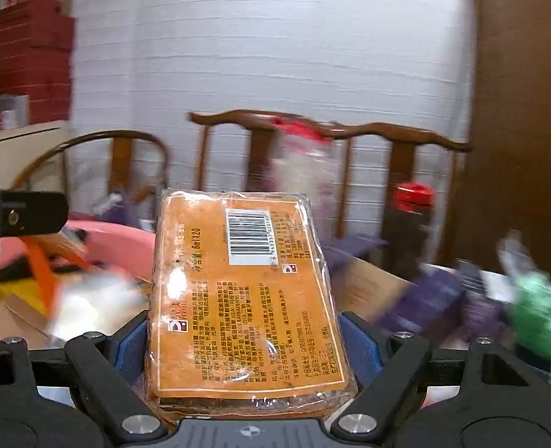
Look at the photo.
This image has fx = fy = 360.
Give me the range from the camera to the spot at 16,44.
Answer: 1.13 meters.
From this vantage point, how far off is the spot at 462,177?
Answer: 1.39 meters.
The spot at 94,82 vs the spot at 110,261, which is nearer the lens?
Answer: The spot at 110,261.
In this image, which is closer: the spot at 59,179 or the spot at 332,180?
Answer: The spot at 332,180.
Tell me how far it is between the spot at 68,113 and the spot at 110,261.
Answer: 1.47 meters.
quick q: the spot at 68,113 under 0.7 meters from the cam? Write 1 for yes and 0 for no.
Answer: 0
